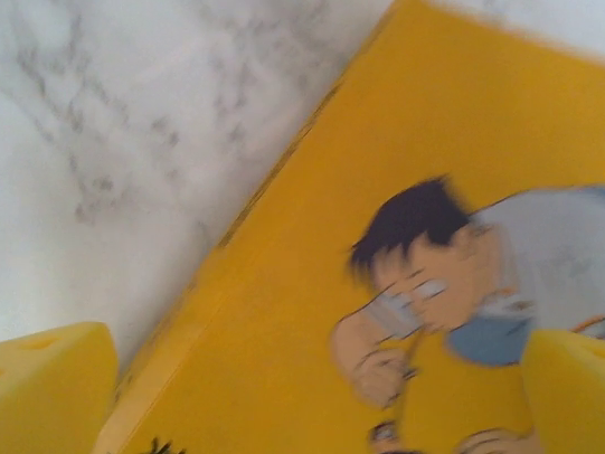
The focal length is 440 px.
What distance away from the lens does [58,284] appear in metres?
0.116

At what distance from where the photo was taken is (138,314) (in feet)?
0.407

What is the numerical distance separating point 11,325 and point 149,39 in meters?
0.083

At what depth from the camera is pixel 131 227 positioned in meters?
0.121

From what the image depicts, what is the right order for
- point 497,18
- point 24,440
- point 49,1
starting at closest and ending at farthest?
1. point 24,440
2. point 49,1
3. point 497,18

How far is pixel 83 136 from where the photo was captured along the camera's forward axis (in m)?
0.115

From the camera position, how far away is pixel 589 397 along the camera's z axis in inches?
2.84

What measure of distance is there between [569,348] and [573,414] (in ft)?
0.037

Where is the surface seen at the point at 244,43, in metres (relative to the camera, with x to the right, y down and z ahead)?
(-0.017, -0.054, 0.127)

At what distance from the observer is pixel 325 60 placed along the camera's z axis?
0.136m

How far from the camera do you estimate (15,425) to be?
6.8 centimetres

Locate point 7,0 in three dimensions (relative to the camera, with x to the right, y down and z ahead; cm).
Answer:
(-7.2, -5.5, 10.6)

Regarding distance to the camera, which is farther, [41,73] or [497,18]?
[497,18]

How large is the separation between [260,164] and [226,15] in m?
0.044

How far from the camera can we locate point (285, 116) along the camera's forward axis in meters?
0.134

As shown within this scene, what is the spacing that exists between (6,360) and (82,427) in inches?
0.83

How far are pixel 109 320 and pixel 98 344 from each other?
0.109 ft

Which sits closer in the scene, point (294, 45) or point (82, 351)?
point (82, 351)

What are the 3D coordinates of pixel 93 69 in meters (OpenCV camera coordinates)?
(-0.055, -0.041, 0.114)

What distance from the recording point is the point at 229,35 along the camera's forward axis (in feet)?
0.411

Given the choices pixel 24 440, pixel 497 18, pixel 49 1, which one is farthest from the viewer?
pixel 497 18

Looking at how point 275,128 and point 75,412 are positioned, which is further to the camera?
point 275,128
